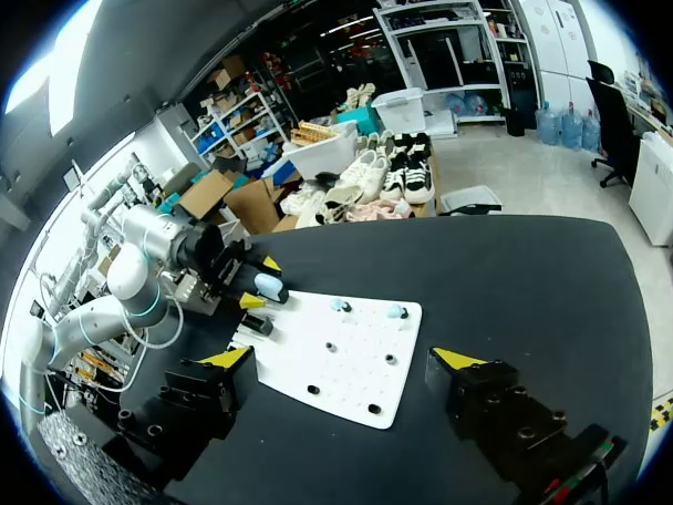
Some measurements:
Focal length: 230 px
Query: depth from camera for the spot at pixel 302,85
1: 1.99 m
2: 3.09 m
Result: 2: 3.09 m
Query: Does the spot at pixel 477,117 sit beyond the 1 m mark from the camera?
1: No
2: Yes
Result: 2: Yes
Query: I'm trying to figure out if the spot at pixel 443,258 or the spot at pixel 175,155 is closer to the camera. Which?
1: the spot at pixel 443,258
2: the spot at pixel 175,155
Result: 1: the spot at pixel 443,258
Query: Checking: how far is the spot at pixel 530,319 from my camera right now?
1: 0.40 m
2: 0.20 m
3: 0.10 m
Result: 2: 0.20 m
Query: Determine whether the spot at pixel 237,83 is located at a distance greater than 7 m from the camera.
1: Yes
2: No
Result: 2: No
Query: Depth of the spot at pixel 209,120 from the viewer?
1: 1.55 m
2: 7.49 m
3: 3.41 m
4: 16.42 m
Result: 3: 3.41 m
